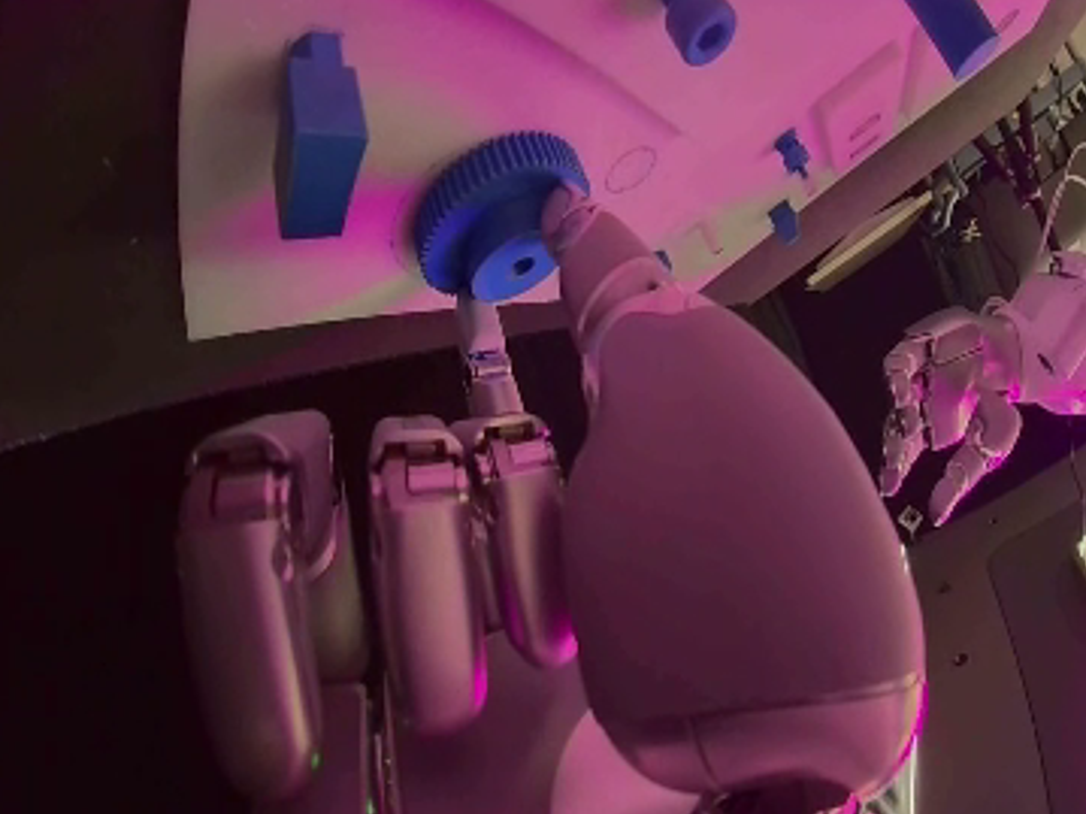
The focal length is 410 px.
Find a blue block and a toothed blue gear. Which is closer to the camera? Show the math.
Blue block: pixel (319, 140), depth ~ 5.3 cm
Toothed blue gear: pixel (497, 216), depth ~ 11.5 cm
Comparison: 5.3 < 11.5
Closer: blue block
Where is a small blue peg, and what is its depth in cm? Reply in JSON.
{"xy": [697, 13], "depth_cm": 6.7}
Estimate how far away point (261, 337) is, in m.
0.123
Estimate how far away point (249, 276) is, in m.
0.095
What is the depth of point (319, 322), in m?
0.135
